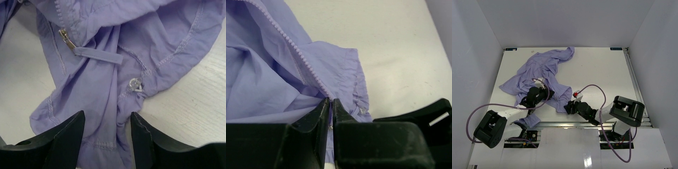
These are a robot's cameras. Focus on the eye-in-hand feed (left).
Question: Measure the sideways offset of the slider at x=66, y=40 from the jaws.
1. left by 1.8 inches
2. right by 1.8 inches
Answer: 1. left by 1.8 inches

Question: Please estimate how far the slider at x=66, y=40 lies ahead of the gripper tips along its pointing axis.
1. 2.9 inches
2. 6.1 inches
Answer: 1. 2.9 inches

